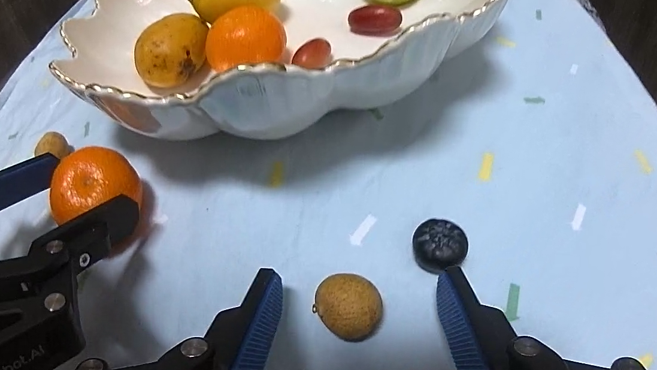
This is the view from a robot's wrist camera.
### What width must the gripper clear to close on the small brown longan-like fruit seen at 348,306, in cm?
2.5 centimeters, roughly.

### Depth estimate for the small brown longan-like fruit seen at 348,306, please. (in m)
Roughly 0.113 meters.

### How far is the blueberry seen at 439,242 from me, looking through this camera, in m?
Estimated at 0.131 meters.

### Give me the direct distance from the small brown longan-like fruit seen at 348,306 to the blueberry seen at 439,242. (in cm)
approx 4.1 centimeters

